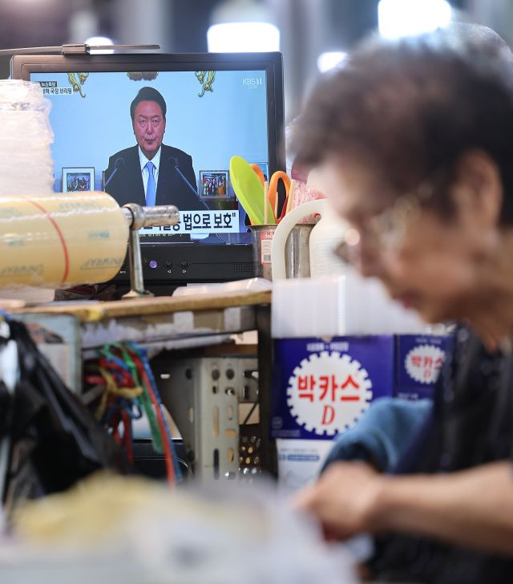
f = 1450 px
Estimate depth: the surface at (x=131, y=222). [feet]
Its depth is about 7.1 feet.
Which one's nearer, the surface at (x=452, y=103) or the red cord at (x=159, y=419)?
Pretty sure it's the surface at (x=452, y=103).
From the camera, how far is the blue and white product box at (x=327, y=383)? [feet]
Approximately 6.7 feet.
